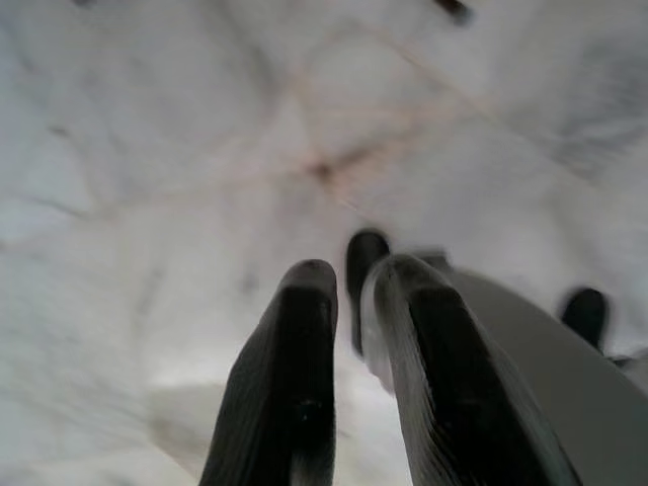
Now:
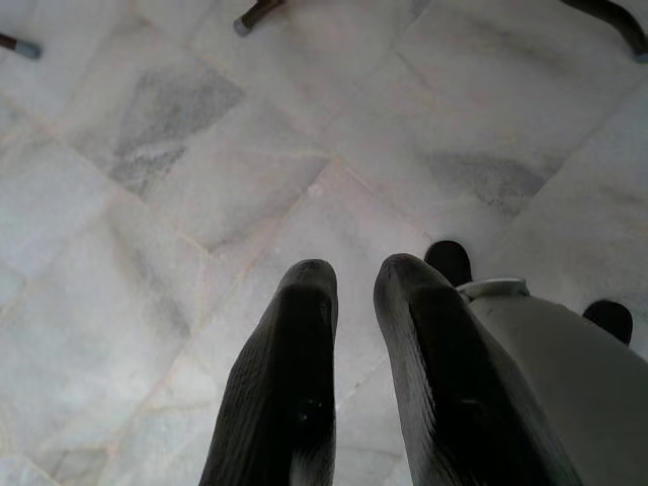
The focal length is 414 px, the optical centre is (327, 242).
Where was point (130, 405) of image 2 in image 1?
[135, 395]
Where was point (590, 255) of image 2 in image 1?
[589, 240]
